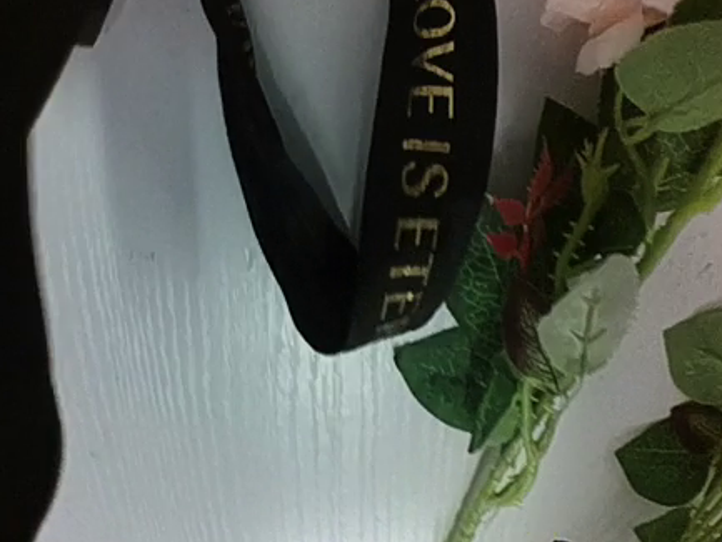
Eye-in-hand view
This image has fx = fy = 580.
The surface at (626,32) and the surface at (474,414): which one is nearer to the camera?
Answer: I'd say the surface at (626,32).
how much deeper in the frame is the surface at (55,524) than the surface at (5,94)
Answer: Depth difference is 0.061 metres.
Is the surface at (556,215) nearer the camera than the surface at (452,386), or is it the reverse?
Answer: The surface at (556,215) sits closer.
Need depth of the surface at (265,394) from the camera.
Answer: Maybe 0.164 metres.
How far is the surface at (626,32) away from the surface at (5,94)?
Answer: About 0.148 metres, straight-line.
